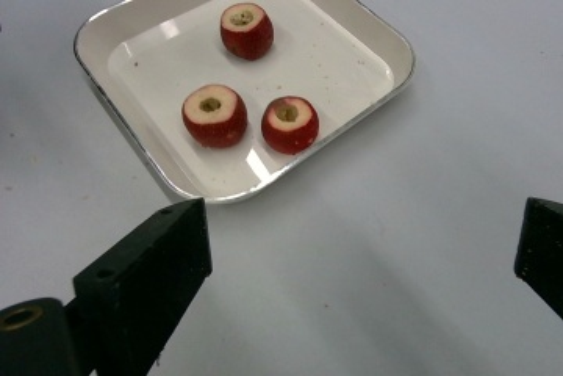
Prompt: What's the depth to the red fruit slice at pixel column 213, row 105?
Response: about 17.2cm

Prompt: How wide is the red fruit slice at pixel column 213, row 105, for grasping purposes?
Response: about 3.0cm

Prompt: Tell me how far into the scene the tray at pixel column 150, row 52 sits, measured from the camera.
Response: about 20.5cm

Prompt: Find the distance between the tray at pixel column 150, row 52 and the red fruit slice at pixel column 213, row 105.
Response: about 7.2cm

